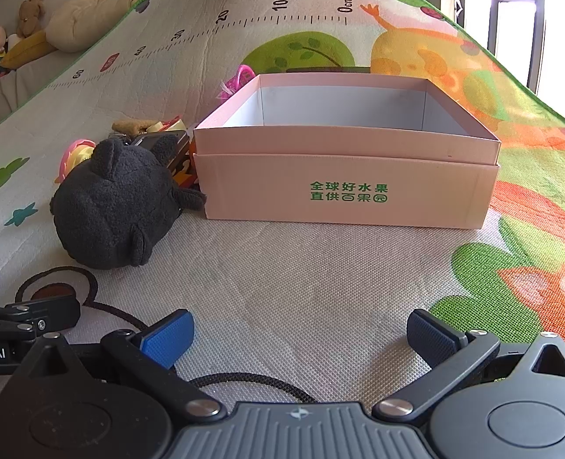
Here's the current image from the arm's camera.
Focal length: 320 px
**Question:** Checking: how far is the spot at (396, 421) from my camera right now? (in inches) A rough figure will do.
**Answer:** 2 inches

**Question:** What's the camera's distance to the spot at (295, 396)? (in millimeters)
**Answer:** 124 millimeters

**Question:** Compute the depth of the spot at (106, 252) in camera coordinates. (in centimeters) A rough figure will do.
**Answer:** 16 centimeters

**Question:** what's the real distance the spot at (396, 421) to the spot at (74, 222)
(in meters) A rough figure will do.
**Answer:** 0.17 meters

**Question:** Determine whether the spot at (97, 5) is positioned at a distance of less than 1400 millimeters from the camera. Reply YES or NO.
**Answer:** YES

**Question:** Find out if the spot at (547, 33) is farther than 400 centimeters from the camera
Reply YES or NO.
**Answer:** NO

